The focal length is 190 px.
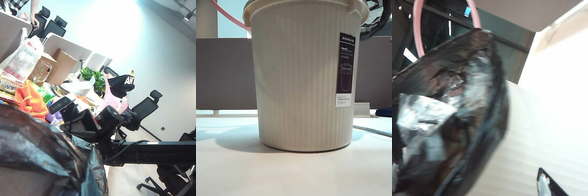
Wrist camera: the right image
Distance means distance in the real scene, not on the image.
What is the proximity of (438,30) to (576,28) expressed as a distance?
2.845 m

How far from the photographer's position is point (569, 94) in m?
0.483

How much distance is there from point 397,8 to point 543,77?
121.75 inches

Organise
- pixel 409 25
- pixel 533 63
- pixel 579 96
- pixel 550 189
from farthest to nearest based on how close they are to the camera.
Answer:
pixel 409 25, pixel 533 63, pixel 579 96, pixel 550 189

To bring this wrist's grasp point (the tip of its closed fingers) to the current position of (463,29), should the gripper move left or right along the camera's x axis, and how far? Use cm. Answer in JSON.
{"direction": "left", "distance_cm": 42.8}

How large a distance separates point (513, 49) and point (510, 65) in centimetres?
26.7

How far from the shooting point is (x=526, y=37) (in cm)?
318.3

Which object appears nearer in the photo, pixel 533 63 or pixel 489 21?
pixel 533 63

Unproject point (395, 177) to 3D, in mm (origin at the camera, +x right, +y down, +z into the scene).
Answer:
(-44, 37, 86)

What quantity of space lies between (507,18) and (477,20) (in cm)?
52.2

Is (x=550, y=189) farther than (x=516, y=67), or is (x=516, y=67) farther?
(x=516, y=67)

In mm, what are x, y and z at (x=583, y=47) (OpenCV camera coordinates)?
(247, -135, 504)

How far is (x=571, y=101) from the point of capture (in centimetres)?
46.7

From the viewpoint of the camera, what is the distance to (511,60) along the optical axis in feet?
10.271

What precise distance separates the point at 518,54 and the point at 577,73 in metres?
2.771

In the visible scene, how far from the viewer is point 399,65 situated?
2.954 meters

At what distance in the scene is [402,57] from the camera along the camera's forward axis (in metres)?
2.963

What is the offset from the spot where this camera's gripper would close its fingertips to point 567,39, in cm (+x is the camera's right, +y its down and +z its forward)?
(26.0, -22.4, 50.9)

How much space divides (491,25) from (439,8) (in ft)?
2.891

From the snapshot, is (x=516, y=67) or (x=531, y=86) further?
(x=516, y=67)

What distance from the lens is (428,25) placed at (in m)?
3.006

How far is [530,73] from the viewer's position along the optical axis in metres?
0.813

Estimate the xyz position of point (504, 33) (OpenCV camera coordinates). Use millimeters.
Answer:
(246, -1067, 3093)

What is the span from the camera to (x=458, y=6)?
3030 mm

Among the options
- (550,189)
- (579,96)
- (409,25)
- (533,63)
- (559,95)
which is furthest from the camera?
(409,25)

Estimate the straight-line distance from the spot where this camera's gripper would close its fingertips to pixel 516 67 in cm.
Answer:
314.8
